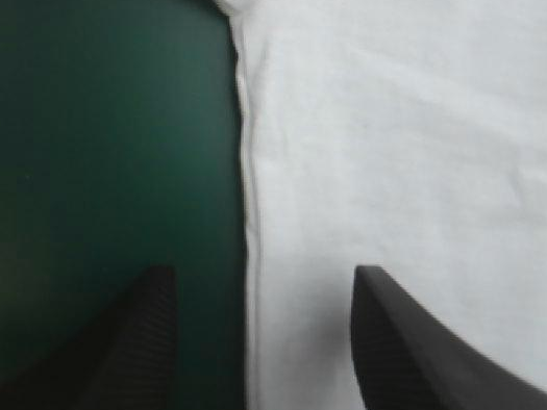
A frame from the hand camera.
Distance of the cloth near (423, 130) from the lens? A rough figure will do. Approx. 5 inches.
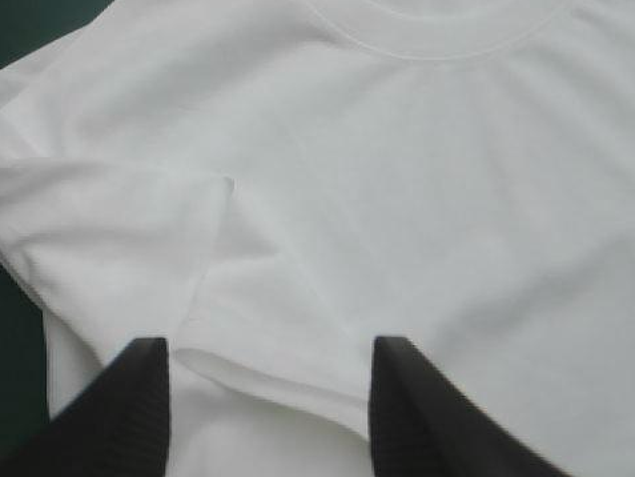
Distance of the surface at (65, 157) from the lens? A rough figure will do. Approx. 11 inches.
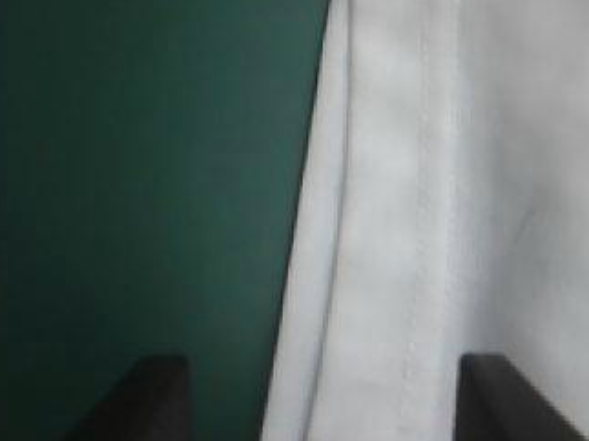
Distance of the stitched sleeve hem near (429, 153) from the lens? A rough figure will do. Approx. 7 inches.
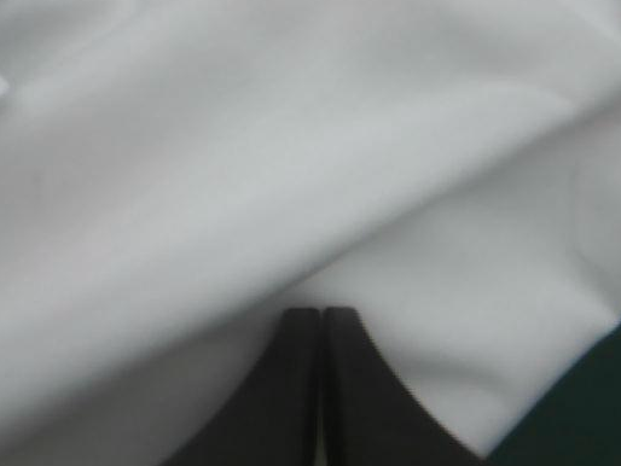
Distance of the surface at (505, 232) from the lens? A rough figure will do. Approx. 6 inches.
